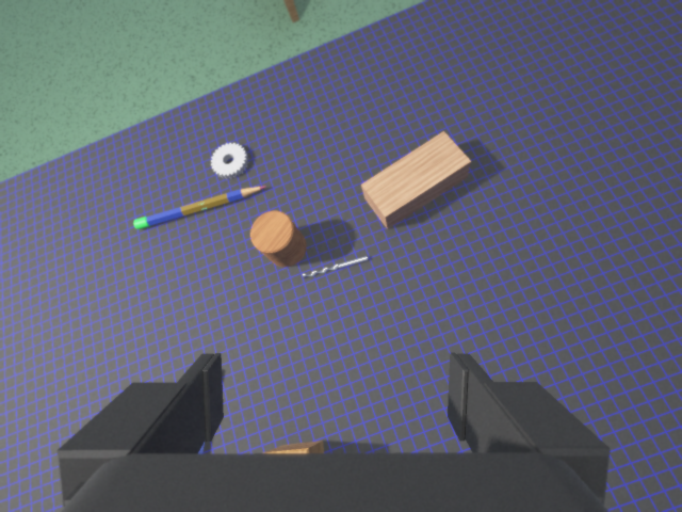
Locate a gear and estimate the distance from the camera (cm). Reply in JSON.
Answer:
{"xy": [234, 165], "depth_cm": 41.6}

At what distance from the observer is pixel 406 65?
0.427 meters

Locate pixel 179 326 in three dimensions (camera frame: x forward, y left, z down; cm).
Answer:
(38.0, 15.1, 6.6)

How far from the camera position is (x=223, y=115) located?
45.0 centimetres

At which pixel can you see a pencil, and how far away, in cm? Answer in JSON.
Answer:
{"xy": [194, 207], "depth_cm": 40.7}

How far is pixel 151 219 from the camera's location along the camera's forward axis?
41.2 cm

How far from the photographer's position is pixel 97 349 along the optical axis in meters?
0.388

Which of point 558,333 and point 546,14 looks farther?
point 546,14

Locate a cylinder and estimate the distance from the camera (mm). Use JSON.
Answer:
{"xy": [278, 239], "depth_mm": 340}

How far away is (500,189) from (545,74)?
132 millimetres

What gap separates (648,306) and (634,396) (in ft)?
0.229

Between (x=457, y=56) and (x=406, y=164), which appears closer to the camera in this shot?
(x=406, y=164)

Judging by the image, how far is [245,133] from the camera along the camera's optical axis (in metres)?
0.437

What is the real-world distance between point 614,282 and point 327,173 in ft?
0.873

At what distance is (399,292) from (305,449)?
14.6cm

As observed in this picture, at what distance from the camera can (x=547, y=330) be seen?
322mm

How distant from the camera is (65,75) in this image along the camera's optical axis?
189.3cm

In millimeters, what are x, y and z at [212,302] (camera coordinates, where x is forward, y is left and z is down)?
(382, 121, 44)

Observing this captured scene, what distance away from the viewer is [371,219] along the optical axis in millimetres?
379

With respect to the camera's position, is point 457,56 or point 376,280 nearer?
point 376,280

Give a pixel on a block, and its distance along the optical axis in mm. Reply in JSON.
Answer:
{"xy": [416, 179], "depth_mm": 352}
